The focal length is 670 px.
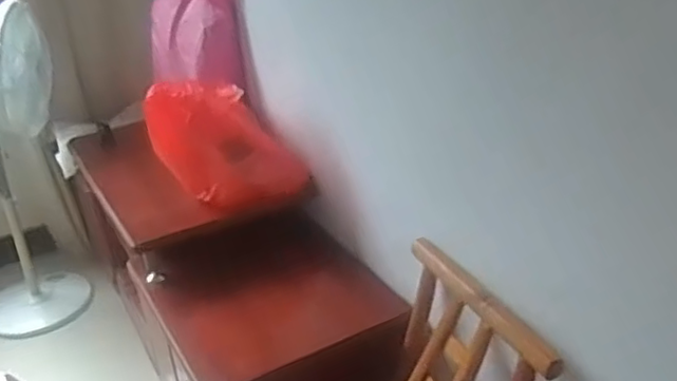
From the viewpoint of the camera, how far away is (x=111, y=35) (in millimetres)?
2748

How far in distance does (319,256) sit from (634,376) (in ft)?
2.69

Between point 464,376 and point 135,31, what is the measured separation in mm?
2097

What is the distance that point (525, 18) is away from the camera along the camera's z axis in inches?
55.98

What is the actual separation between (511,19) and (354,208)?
61.4 cm

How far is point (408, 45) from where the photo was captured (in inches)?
65.02

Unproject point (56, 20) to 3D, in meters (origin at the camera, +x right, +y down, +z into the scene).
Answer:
(-1.118, -0.674, 2.672)

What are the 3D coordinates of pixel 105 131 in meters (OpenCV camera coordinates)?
(-0.783, -0.198, 2.259)

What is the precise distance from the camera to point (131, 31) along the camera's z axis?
9.049ft

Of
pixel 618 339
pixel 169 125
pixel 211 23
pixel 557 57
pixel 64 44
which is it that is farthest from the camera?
pixel 64 44

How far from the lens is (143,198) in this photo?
83.14 inches

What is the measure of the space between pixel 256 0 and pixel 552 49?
91.6 cm

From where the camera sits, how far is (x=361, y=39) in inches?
68.49

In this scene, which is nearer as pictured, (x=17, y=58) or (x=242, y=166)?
(x=242, y=166)

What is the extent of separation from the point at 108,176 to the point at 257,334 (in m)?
1.02

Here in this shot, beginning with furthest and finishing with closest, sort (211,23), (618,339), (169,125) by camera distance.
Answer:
(211,23) → (169,125) → (618,339)

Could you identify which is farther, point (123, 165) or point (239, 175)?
point (123, 165)

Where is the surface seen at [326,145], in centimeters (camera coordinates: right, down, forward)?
(-3.2, -12.3, 182.1)

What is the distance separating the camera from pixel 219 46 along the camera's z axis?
79.35 inches

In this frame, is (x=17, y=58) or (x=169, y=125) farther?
(x=17, y=58)

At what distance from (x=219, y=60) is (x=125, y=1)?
3.027ft

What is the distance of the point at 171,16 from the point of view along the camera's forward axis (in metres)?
2.06

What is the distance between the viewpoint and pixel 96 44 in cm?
274.6
